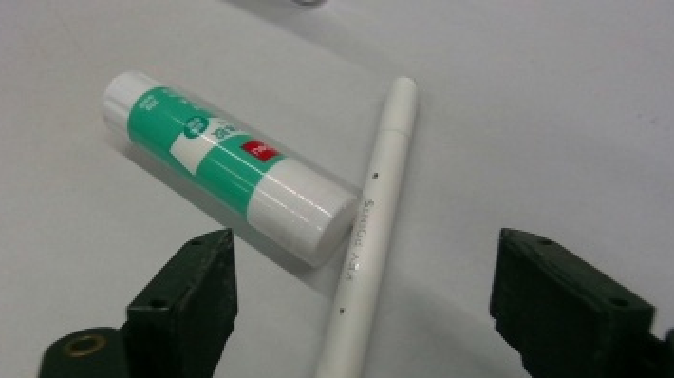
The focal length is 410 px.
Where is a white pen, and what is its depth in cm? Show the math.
Pixel: (363, 249)
Endpoints: (344, 264), (383, 272)
Apparent size = sqrt((383 - 344)^2 + (272 - 264)^2) = 40 px
Actual size: about 1.3 cm
Distance = focal length * actual size / apparent size = 410 * 1.3 / 40 = 13.3 cm
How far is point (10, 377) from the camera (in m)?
0.13
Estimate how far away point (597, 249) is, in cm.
13.7
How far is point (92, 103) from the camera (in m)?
0.17
